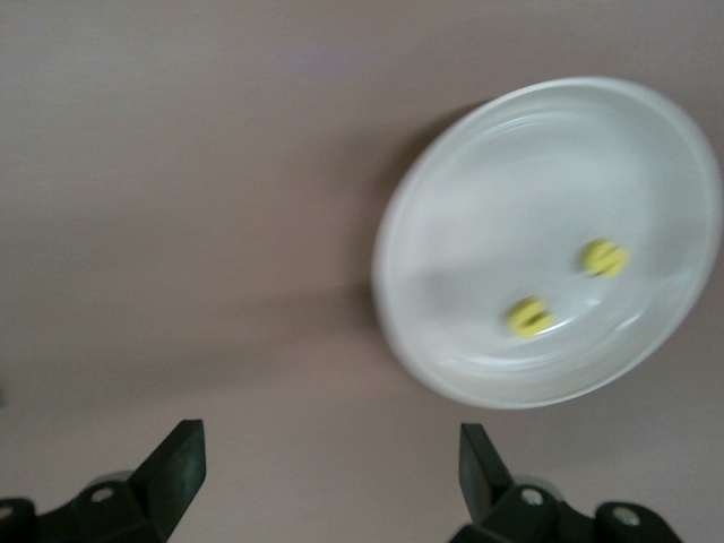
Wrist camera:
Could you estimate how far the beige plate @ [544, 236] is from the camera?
26.2 centimetres, roughly.
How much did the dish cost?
Can't tell from the photo
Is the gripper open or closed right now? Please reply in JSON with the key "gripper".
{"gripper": "open"}
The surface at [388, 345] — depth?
It's 28.6 centimetres away.
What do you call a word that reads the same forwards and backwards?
It is called a palindrome.
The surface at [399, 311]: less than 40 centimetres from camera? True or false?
true
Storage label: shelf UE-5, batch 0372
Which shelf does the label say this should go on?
UE-5
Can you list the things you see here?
A white plate, two small yellow pieces, two black gripper fingers
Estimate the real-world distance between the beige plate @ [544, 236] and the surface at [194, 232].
Around 20.6 centimetres, point to point.
